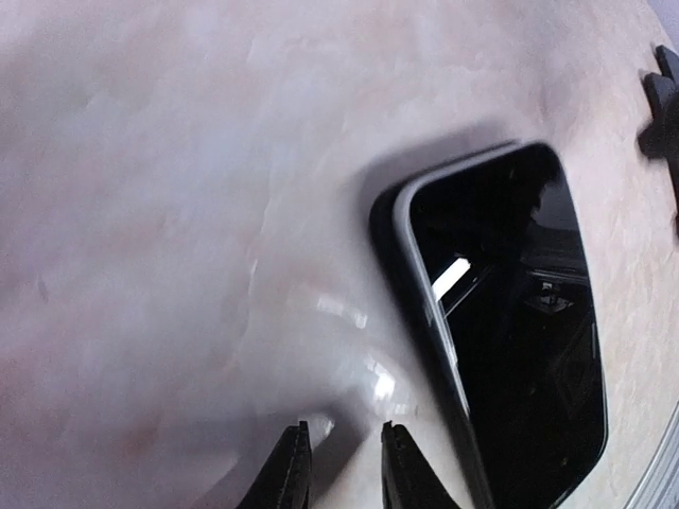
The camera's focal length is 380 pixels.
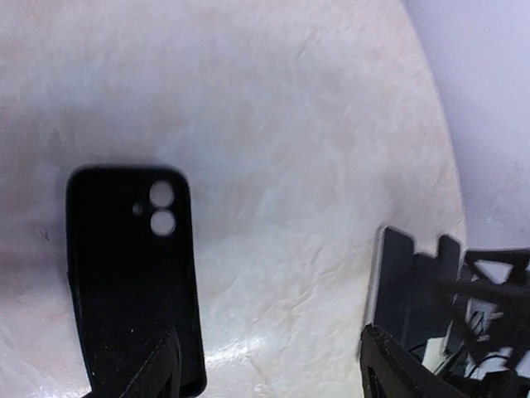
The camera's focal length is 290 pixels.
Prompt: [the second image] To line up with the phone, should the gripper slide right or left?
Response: left

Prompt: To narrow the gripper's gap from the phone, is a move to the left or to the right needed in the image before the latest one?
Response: right

